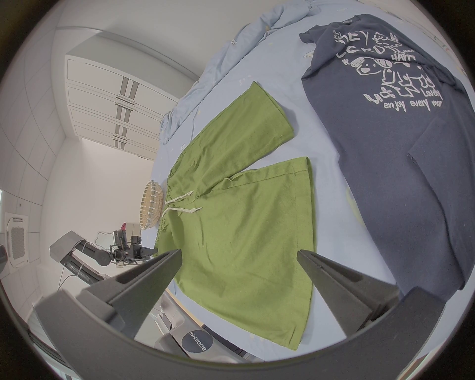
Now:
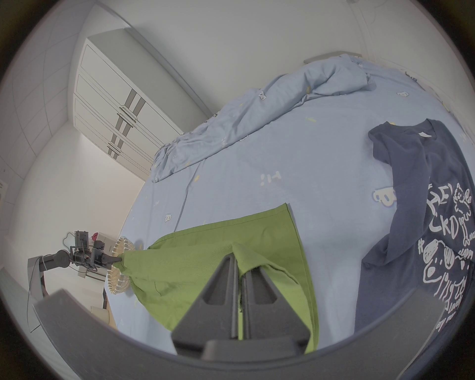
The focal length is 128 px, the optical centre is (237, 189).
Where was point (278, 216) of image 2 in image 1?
[251, 88]
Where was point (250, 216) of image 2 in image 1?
[235, 99]
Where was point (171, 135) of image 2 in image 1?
[170, 106]
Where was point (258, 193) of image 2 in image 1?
[239, 89]
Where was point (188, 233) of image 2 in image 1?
[198, 136]
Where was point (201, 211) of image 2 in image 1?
[206, 121]
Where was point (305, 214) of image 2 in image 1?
[265, 80]
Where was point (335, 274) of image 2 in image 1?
[287, 90]
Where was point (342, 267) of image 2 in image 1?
[290, 86]
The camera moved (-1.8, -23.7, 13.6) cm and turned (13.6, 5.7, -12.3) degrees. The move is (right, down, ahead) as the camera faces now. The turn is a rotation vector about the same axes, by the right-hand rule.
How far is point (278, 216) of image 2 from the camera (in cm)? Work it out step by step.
In image 1: (251, 88)
Lens distortion: too large to triangulate
Depth ≈ 22.1 cm
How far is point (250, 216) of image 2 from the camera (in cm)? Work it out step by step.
In image 1: (235, 99)
Lens distortion: too large to triangulate
Depth ≈ 25.6 cm
